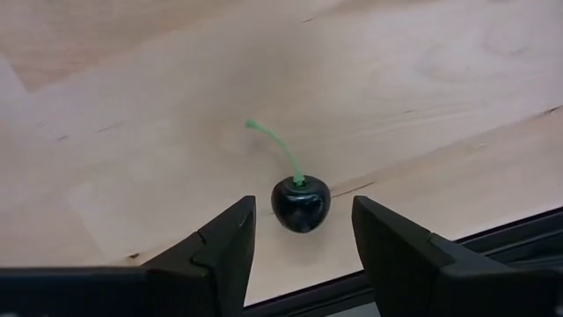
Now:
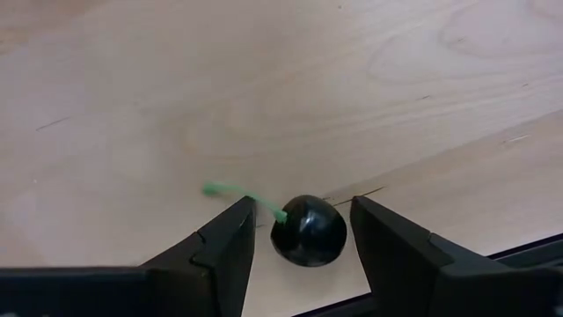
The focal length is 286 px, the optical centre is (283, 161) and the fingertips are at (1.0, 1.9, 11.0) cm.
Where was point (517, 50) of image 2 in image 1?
[478, 77]
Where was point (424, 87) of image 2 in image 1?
[409, 103]
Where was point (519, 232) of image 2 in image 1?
[480, 220]
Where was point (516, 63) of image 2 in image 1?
[478, 87]
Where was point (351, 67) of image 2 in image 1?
[353, 86]
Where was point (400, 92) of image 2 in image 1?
[390, 107]
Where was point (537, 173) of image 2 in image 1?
[494, 173]
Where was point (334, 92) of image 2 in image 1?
[339, 106]
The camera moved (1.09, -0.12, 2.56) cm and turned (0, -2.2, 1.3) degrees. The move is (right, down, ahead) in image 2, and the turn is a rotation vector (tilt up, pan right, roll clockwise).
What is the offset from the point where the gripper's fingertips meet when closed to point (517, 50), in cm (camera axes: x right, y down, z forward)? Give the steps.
Match in image 1: (478, 77)
Lens distortion: small
Without the rotation = (478, 77) rotated by (0, 2.2, -1.3) degrees = (492, 70)
Parallax in x = 492 - 517 = -25 px
Pixels from centre = 492 - 283 = 209 px
Depth = (focal length × move right - pixels from centre × move ahead) / parallax = (286 × 1.09 - 209 × 2.56) / (-25) = (311.74 - 535.04) / (-25) = -223.3 / (-25) = 8.9 cm
Right of the camera = (x - centre x) × depth / focal length = (517 - 283) × 8.9 / 286 = 7.3 cm
Down from the camera = (y - centre y) × depth / focal length = (50 - 161) × 8.9 / 286 = -3.5 cm
Offset = (right, down, depth) - fingertips = (7.3, -3.5, 8.9) - (1.0, 1.9, 11.0) = (6.3, -5.4, -2.1) cm
Would closing now pinch that exact spot? no
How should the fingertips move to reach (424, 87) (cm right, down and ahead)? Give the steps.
Match in image 1: (409, 103)
Lens distortion: small
Without the rotation = (409, 103) rotated by (0, 2.2, -1.3) degrees = (421, 99)
Parallax in y = 99 - 87 = 12 px
Pixels from centre = 99 - 161 = -62 px
Depth = (focal length × move down - pixels from centre × move ahead) / parallax = (286 × (-0.12) - (-62) × 2.56) / 12 = (-34.32 - (-158.72)) / 12 = 124.4 / 12 = 10.4 cm
Right of the camera = (x - centre x) × depth / focal length = (424 - 283) × 10.4 / 286 = 5.1 cm
Down from the camera = (y - centre y) × depth / focal length = (87 - 161) × 10.4 / 286 = -2.7 cm
Offset = (right, down, depth) - fingertips = (5.1, -2.7, 10.4) - (1.0, 1.9, 11.0) = (4.1, -4.6, -0.6) cm
Would closing now pinch that exact spot? no
